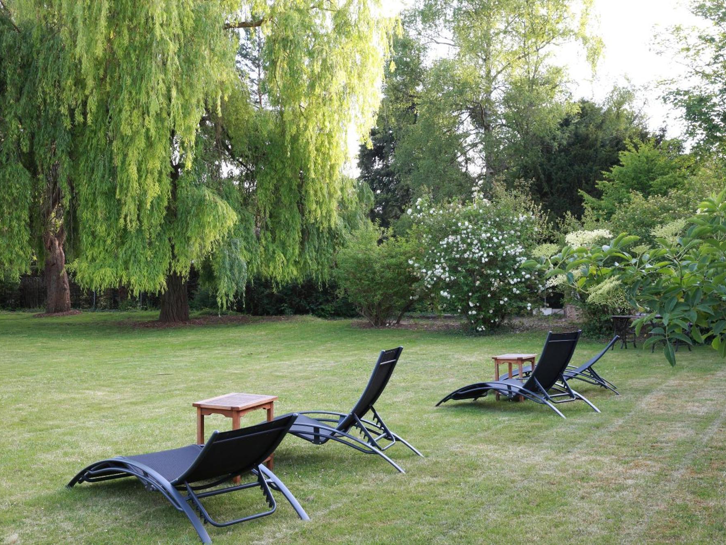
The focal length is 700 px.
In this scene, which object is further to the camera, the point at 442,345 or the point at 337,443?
the point at 442,345

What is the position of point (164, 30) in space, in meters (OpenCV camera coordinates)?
(-3.75, -4.57, 13.03)

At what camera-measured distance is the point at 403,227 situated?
25.5 metres

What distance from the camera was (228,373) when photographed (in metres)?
10.1

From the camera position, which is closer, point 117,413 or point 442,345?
point 117,413

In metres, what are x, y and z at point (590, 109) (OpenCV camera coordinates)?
(8.27, -5.94, 25.52)

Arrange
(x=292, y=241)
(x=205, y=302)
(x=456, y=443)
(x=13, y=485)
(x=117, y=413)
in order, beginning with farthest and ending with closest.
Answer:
(x=205, y=302), (x=292, y=241), (x=117, y=413), (x=456, y=443), (x=13, y=485)

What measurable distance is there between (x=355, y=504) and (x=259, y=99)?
46.0ft

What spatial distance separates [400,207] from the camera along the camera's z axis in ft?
105

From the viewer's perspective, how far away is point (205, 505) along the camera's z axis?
14.5ft

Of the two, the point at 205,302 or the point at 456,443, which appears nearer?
the point at 456,443

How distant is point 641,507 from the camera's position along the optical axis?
4.21 m

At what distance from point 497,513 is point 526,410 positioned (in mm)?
3300

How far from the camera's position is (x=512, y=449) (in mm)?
5615

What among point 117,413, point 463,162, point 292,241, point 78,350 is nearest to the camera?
point 117,413

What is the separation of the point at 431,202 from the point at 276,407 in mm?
11891

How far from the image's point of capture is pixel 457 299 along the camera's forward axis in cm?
1514

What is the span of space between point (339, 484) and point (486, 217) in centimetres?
1115

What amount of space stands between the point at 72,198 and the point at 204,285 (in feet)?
13.0

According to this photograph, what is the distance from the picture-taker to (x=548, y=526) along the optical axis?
3913mm

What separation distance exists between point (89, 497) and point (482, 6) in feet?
79.2

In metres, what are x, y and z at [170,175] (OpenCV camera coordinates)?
(-4.30, -2.16, 15.43)

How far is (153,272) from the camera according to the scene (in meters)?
14.2
